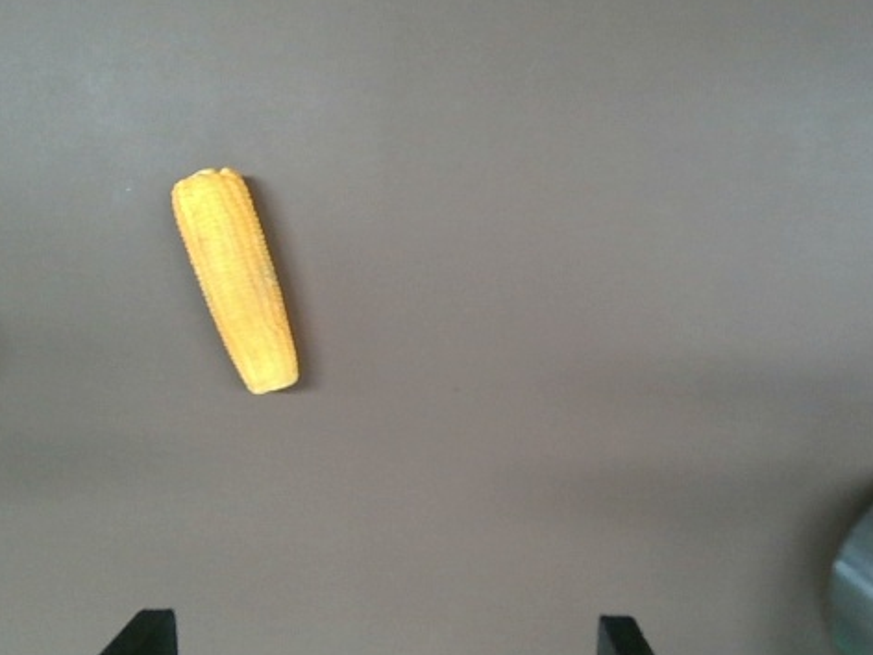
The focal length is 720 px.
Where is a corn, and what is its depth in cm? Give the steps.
Location: (211, 200)
Endpoints: (200, 173), (278, 389)
Size in pixels = √((278 − 200)² + (389 − 173)²) = 230 px
Real size ≈ 15.2 cm
Depth = focal length × real size / size in pixels = 720 × 15.2 / 230 = 47.6 cm
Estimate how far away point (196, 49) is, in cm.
48.2
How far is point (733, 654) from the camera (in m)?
0.565
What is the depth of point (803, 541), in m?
0.543
